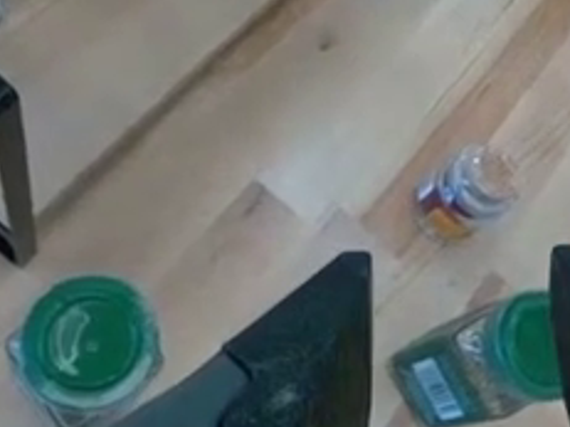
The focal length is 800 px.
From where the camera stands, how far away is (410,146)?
18.05 inches

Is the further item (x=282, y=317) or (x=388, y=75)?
(x=388, y=75)

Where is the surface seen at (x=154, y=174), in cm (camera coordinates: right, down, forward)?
(-6.5, -2.1, 41.4)

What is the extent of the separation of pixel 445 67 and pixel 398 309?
156 millimetres

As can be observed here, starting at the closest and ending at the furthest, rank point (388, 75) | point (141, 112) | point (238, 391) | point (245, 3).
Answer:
point (238, 391) < point (141, 112) < point (245, 3) < point (388, 75)

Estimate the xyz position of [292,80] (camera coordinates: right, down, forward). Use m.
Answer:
(0.005, -0.076, 0.451)

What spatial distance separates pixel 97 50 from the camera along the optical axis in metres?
0.379

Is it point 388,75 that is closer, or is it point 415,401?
point 415,401

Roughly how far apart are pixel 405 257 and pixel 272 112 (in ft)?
0.355

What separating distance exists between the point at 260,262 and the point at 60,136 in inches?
4.57

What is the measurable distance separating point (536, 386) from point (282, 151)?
0.617ft

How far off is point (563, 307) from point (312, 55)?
0.379 meters

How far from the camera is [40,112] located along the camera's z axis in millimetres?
363

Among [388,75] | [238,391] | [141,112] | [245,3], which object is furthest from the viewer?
[388,75]

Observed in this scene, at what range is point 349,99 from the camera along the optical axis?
457mm

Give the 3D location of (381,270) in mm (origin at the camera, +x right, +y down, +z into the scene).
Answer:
(53, 30, 430)

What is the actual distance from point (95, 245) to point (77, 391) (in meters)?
0.132

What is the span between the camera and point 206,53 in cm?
39.4

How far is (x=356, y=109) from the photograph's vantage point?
0.456m

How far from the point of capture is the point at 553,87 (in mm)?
500

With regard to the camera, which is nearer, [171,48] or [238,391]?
[238,391]

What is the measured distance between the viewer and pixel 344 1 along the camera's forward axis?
477 millimetres

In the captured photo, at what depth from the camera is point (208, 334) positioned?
1.302 feet
